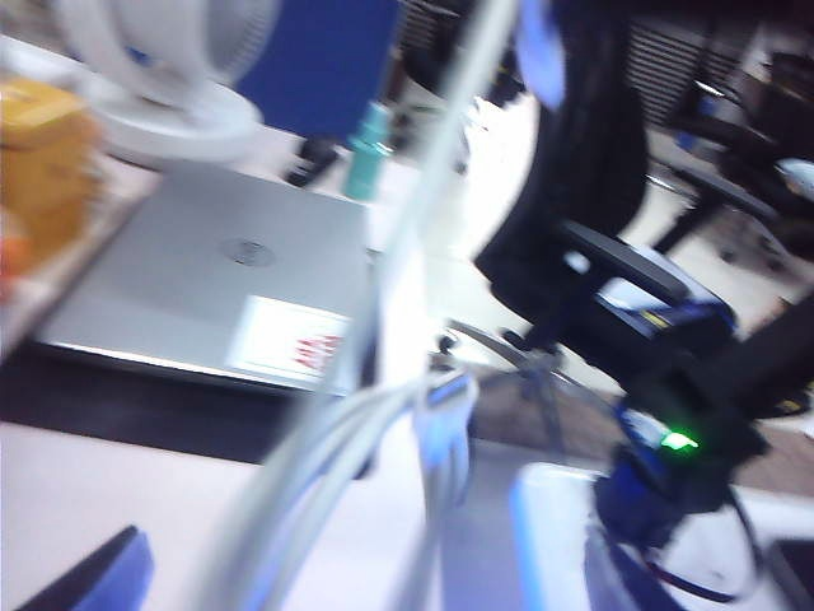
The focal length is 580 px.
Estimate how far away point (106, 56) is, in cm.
58.6
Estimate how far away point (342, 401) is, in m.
0.443
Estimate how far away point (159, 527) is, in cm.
34.6
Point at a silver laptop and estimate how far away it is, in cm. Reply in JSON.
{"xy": [230, 261], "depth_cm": 52.8}
